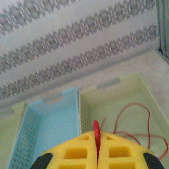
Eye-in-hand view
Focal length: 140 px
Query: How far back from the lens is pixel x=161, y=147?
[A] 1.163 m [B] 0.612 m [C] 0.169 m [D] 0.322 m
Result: [D]
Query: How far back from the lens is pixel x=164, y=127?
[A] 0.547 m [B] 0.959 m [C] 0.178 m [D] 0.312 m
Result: [D]
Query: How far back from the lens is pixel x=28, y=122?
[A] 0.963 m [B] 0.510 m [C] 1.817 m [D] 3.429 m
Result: [B]
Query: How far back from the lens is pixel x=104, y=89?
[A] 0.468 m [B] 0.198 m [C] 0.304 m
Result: [A]
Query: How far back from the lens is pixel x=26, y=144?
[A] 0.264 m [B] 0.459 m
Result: [B]
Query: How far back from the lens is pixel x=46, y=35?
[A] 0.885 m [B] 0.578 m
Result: [B]
